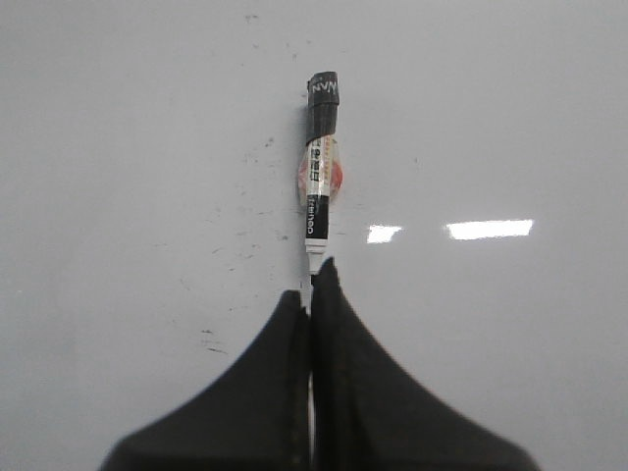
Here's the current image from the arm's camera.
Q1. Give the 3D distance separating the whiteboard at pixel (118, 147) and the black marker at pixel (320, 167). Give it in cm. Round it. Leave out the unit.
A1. 15

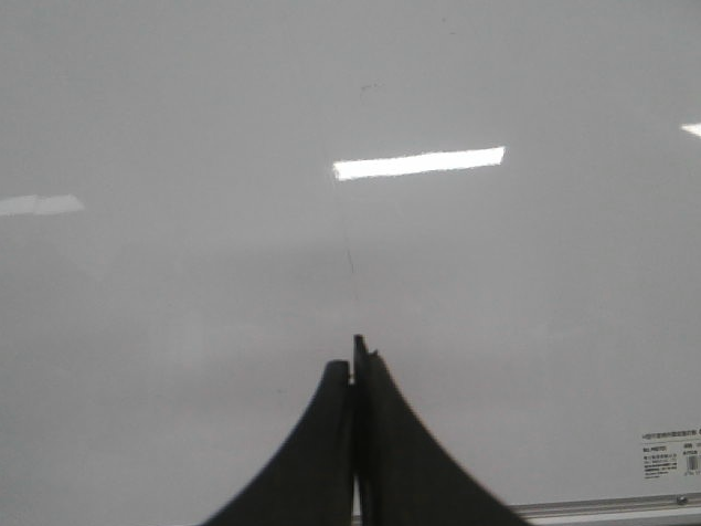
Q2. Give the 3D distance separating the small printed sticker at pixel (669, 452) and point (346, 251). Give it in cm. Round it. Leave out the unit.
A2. 21

